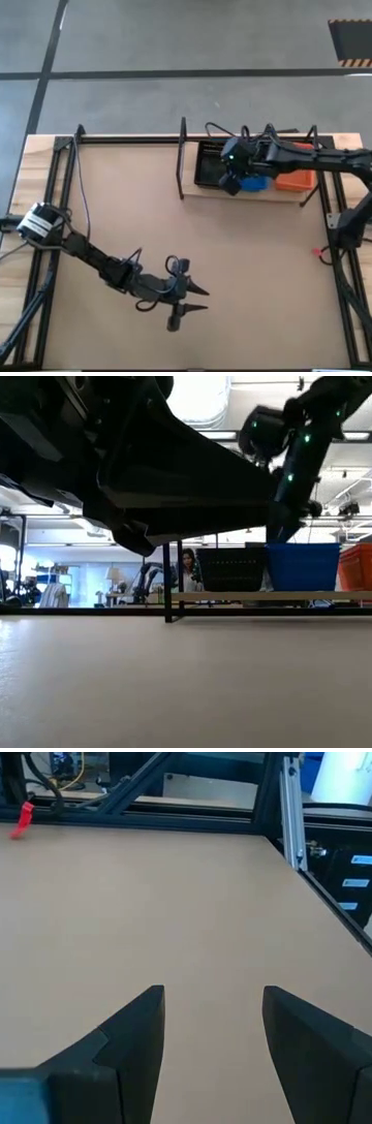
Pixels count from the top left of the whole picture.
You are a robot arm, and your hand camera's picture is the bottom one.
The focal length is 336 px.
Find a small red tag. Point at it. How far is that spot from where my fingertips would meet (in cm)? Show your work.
Where the fingertips would meet: at (215, 1000), depth ~ 11.0 cm
Small red tag: at (25, 815), depth ~ 41.0 cm
Forward = object depth - fingertip depth = 41.0 - 11.0 = 30.0 cm
Right of the fingertips ~ -20.7 cm
Down from the fingertips ~ -17.5 cm
Distance = sqrt(forward**2 + right**2 + down**2) = sqrt(30.0**2 + (-20.7)**2 + (-17.5)**2) = 40.4 cm
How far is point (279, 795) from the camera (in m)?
0.466
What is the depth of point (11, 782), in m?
0.415
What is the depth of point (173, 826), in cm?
47.7
